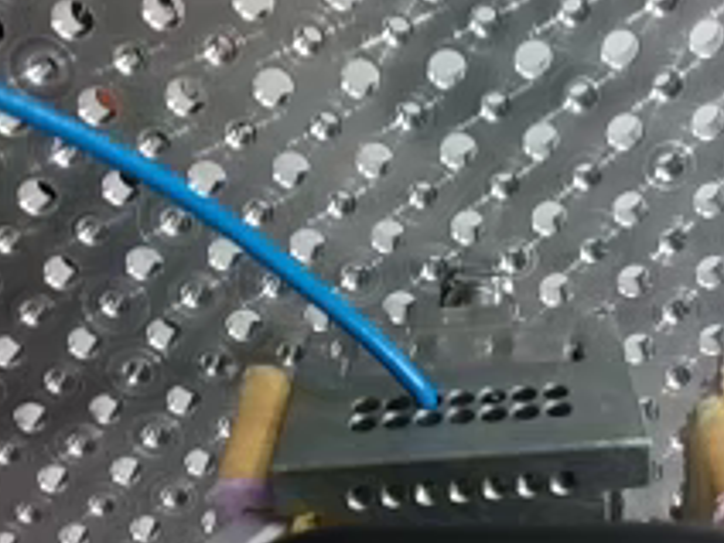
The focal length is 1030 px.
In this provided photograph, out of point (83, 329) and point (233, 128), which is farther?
point (83, 329)

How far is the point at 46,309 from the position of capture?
270mm

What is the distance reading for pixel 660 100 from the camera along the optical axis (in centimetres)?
23.0

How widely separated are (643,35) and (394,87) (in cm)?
5.8

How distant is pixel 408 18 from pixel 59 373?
0.129 meters

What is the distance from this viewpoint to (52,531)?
0.300 metres

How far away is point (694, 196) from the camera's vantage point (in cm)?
24.0

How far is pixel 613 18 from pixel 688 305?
0.076 meters

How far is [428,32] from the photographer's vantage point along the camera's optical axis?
0.751ft

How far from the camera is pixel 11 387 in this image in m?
0.280

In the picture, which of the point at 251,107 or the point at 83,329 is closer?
the point at 251,107

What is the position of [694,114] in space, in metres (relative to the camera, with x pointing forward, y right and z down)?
(0.231, 0.077, -0.037)

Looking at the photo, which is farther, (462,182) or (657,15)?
(462,182)

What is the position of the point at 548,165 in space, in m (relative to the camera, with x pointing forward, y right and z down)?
(0.240, 0.044, -0.025)

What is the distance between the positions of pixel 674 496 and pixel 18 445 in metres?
0.173

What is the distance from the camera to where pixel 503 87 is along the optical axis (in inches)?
9.17

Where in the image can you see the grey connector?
(466, 438)

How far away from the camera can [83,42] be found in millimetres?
238
